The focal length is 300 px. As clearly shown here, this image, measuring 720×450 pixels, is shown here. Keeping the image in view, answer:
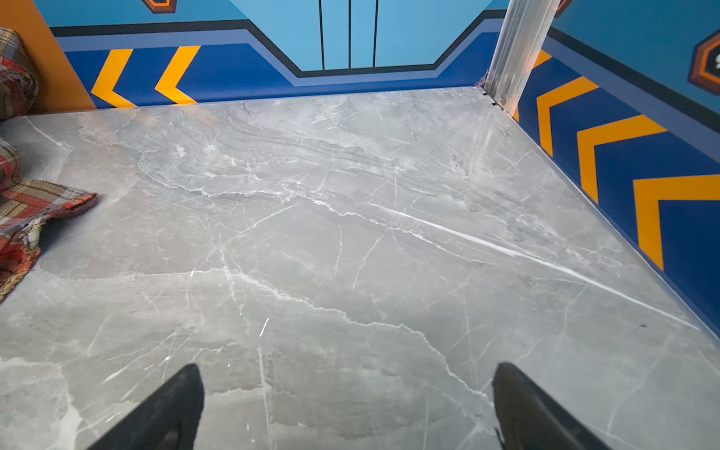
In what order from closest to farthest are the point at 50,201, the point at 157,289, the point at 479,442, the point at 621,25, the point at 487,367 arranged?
the point at 479,442 < the point at 487,367 < the point at 157,289 < the point at 50,201 < the point at 621,25

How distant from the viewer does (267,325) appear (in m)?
0.19

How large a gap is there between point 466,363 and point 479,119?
0.914ft

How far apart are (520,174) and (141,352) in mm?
336

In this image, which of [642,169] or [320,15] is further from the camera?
[320,15]

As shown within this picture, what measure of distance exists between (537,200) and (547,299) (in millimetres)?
98

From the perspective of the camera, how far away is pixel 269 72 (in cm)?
40.0

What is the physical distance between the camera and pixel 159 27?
0.34m

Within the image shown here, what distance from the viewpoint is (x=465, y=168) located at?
0.30 metres

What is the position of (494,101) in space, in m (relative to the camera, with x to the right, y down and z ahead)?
(0.190, -0.165, 0.420)

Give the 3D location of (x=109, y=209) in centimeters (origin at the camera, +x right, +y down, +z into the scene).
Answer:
(-22.0, -1.3, 25.0)

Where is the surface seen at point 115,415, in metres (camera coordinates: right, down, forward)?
(-0.131, 0.095, 0.157)

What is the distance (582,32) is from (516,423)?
0.41 meters

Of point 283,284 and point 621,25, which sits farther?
point 621,25

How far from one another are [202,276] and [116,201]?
0.13 m

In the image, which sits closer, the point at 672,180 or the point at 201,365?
the point at 201,365

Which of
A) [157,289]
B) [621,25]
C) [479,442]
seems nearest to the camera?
[479,442]

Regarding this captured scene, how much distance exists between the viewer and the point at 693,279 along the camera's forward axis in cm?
26.5

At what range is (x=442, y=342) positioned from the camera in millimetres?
190

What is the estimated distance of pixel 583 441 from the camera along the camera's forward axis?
0.07m

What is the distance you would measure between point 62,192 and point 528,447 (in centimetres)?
37.1

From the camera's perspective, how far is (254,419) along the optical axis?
6.26 inches

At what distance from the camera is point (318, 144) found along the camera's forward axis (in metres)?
0.32
